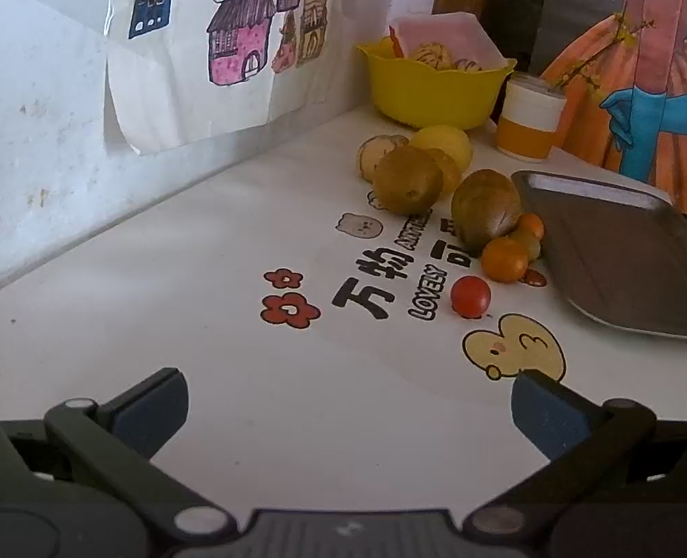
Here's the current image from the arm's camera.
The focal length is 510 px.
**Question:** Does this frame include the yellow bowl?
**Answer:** yes

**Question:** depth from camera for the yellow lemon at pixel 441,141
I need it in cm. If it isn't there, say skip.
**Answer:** 45.7 cm

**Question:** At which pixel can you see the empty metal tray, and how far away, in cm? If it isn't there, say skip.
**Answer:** 646,260, 40.1 cm

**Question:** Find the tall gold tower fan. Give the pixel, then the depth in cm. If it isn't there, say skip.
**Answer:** skip

